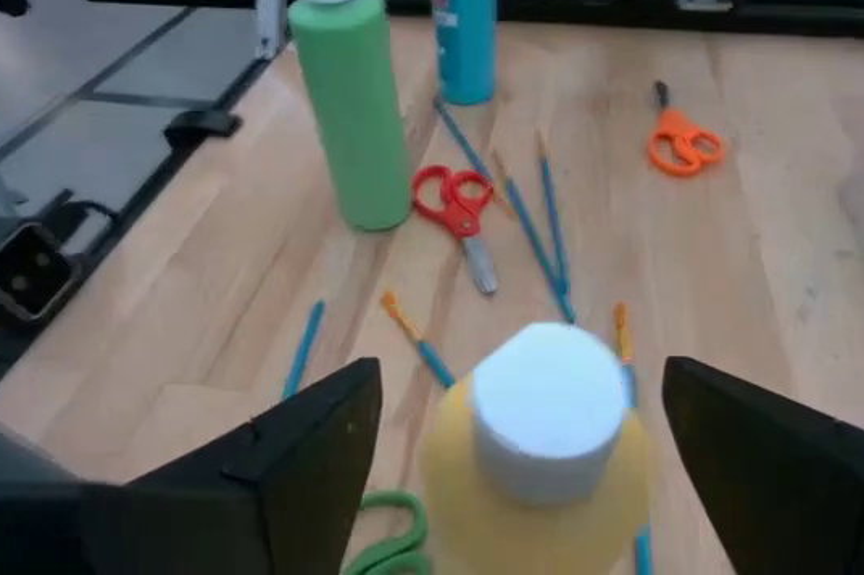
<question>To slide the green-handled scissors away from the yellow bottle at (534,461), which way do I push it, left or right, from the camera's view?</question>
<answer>left</answer>
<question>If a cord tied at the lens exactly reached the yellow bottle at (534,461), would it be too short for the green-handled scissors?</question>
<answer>yes</answer>
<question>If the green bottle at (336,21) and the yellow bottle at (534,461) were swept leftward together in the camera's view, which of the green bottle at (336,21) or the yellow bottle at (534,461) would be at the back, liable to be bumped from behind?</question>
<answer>the yellow bottle</answer>
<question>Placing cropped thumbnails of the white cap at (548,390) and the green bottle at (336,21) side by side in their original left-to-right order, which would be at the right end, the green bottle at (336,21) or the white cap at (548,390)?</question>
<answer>the white cap</answer>
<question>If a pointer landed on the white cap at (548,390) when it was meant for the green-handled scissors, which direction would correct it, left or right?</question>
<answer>left</answer>
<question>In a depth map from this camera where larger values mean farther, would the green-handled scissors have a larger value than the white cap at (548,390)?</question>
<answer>yes</answer>
